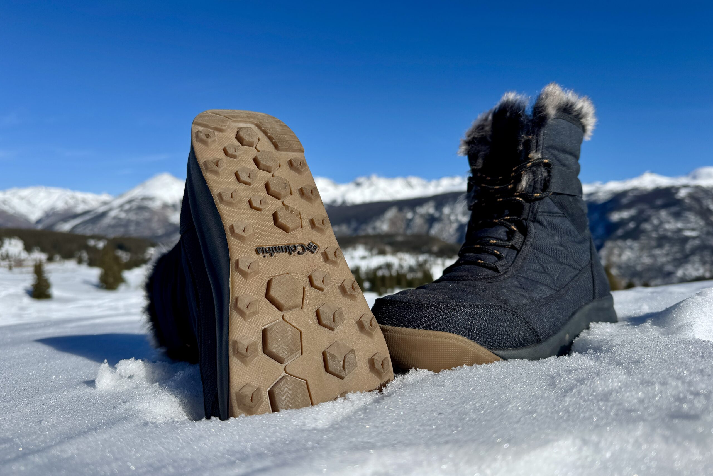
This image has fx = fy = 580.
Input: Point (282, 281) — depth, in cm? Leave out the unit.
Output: 37.7
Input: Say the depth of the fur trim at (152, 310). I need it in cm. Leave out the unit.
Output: 54.5
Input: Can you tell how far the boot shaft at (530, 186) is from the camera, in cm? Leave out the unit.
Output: 50.9
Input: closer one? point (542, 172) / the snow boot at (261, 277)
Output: snow boot at (261, 277)
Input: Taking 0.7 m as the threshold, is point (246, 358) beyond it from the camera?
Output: No.
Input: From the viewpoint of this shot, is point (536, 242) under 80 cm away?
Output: Yes.
